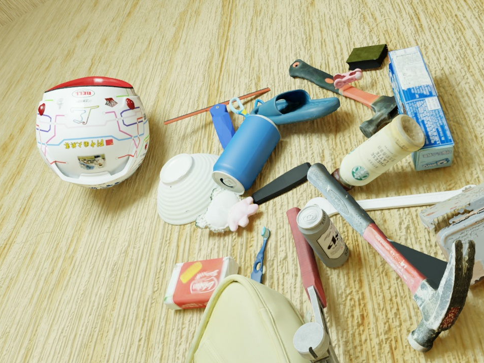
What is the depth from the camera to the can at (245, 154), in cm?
87.7
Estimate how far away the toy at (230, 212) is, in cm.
82.5
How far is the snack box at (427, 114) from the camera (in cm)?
75.0
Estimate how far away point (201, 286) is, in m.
0.73
